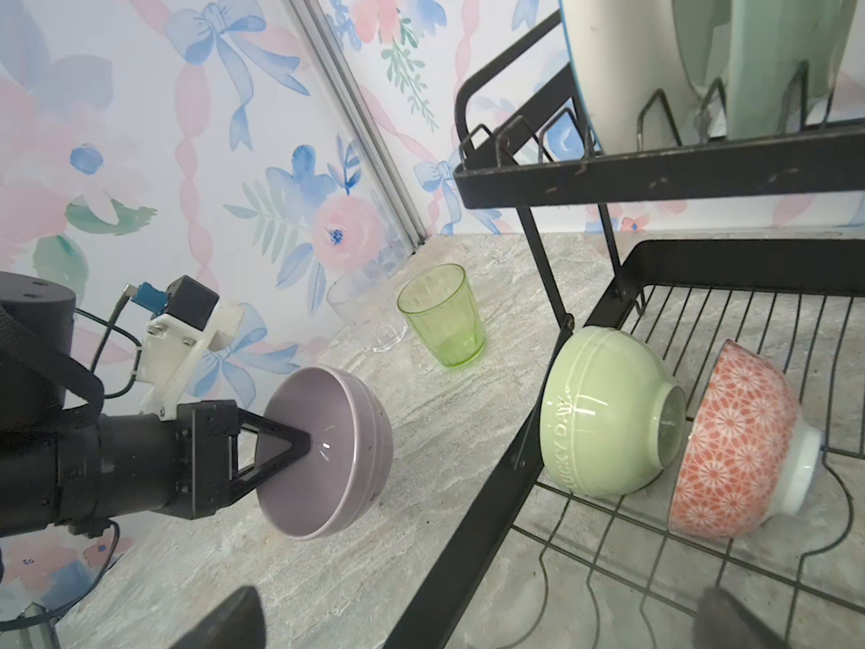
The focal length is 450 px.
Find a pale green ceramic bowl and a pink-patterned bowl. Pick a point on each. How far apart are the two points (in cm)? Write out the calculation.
Pale green ceramic bowl: pixel (615, 403), depth ~ 27.2 cm
Pink-patterned bowl: pixel (754, 448), depth ~ 22.5 cm
Offset across the image ~ 5.8 cm
Depth offset = 27.2 - 22.5 = 4.7 cm
Distance = sqrt(offset across the image**2 + depth offset**2) = sqrt(5.8**2 + 4.7**2) = 7.5 cm
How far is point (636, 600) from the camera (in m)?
0.293
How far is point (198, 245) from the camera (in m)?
0.607
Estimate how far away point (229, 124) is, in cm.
61.9
